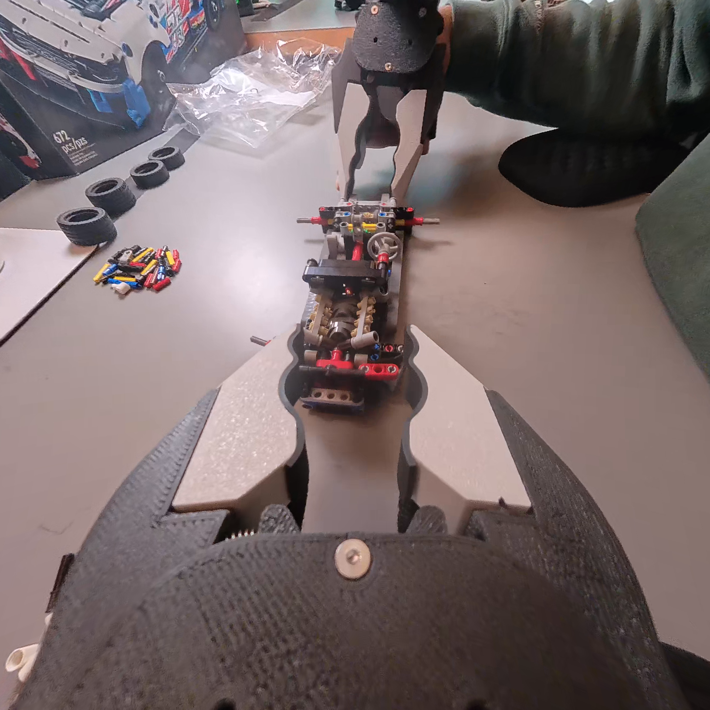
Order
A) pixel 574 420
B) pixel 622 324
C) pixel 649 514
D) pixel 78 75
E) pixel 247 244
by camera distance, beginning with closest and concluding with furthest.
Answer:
pixel 649 514 → pixel 574 420 → pixel 622 324 → pixel 247 244 → pixel 78 75

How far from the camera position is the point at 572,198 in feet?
0.943

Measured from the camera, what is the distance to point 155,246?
30.9cm

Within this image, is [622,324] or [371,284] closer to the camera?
[371,284]

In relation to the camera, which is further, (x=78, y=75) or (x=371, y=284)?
(x=78, y=75)

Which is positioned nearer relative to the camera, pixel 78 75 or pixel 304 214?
pixel 304 214

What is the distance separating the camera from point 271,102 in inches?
17.83

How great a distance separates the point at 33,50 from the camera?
1.129 feet

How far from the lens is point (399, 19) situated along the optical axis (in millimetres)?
246

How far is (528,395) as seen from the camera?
189 millimetres

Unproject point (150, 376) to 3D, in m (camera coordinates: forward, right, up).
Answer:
(0.219, -0.150, -0.016)

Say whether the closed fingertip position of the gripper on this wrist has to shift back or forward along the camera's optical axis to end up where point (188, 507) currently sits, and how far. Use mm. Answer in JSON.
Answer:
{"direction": "back", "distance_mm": 91}

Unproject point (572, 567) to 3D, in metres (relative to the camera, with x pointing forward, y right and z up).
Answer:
(0.053, 0.039, -0.038)

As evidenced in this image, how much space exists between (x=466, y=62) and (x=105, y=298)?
1.341ft

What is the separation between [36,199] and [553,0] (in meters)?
0.809

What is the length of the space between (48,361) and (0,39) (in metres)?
0.388

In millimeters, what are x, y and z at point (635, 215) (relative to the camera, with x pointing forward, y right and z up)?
(279, 262, 130)

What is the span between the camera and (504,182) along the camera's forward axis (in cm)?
32.8

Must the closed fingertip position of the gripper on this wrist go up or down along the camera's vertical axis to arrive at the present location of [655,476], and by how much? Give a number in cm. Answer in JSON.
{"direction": "down", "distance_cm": 7.9}

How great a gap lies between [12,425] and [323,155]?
1.363ft

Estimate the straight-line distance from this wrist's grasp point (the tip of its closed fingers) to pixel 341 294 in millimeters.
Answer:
52

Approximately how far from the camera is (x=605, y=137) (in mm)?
315

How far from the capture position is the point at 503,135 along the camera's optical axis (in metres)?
0.387

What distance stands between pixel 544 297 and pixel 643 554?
16.7 cm

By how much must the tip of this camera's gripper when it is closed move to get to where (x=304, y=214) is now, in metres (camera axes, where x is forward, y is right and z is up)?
(0.169, -0.054, 0.137)

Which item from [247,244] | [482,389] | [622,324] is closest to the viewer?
[482,389]

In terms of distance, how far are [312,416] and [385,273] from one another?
0.103 meters
